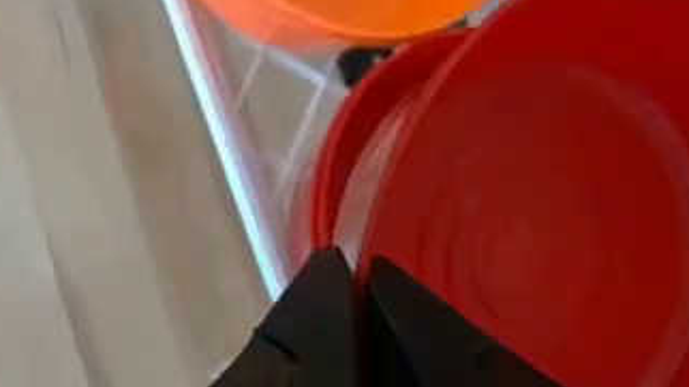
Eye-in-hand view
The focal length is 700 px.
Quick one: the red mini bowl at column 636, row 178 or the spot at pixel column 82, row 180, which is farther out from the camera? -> the spot at pixel column 82, row 180
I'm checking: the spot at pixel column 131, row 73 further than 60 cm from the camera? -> no
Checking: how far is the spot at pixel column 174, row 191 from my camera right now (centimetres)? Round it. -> 36 cm
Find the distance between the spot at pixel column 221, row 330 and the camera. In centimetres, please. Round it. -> 36 cm
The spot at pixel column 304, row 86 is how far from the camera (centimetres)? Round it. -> 41 cm
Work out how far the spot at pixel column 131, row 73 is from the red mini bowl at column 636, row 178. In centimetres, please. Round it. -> 27 cm
